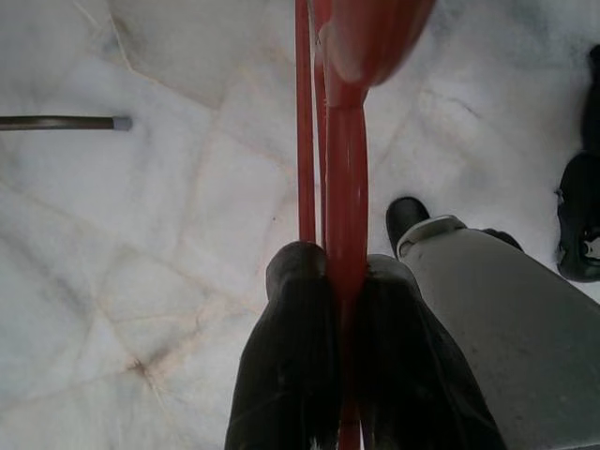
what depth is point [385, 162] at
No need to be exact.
About 0.60 m.
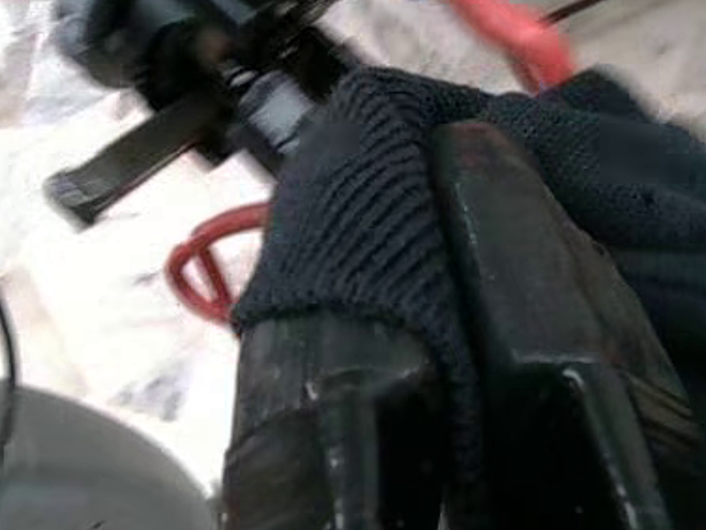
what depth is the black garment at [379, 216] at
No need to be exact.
About 0.07 m.
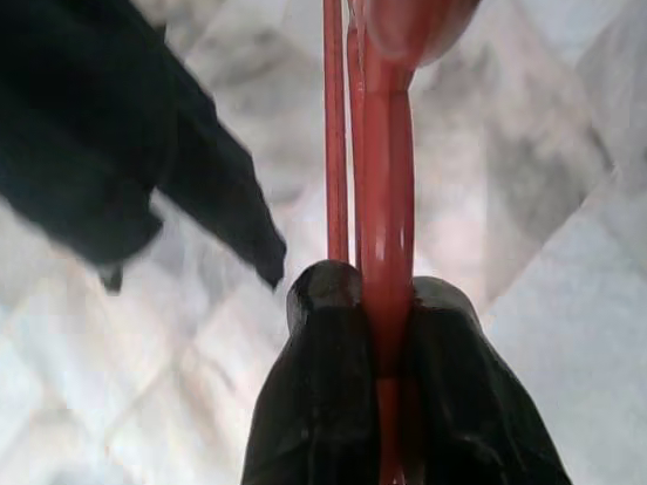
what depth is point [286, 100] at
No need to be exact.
About 0.77 m.
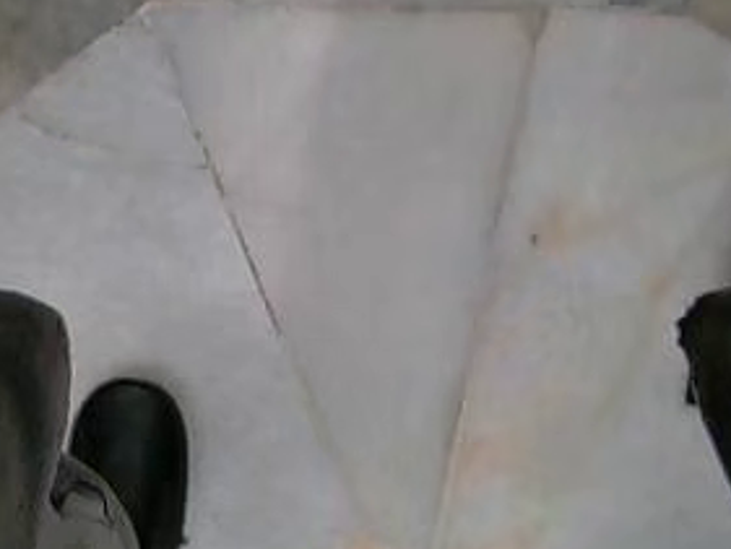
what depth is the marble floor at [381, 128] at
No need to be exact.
About 0.63 m.
